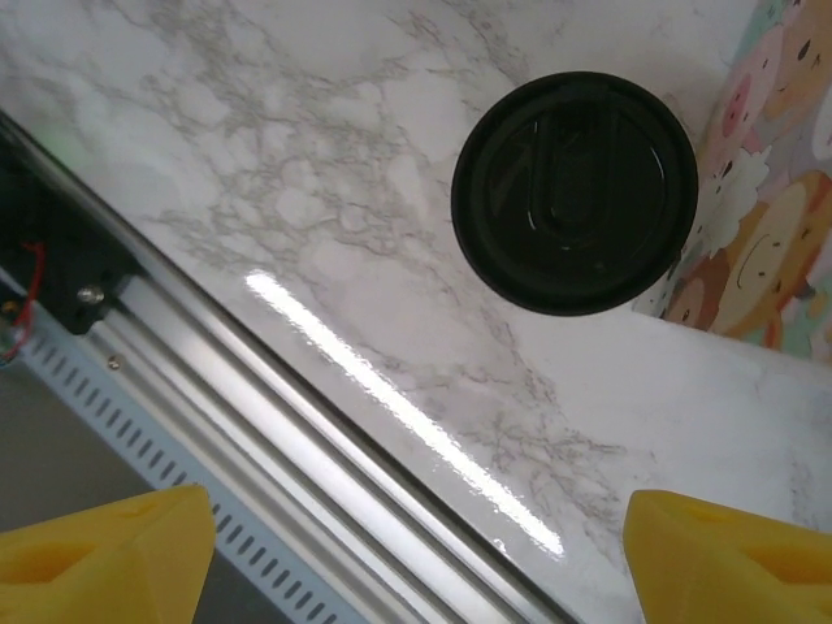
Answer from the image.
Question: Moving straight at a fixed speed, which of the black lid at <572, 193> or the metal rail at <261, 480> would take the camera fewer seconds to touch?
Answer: The black lid

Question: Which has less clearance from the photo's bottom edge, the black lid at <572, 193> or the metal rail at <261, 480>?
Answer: The metal rail

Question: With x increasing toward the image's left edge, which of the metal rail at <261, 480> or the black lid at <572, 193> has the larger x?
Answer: The metal rail

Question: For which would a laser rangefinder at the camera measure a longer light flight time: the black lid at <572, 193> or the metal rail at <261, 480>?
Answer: The metal rail

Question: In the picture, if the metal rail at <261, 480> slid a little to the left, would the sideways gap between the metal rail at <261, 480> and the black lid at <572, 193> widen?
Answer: Yes

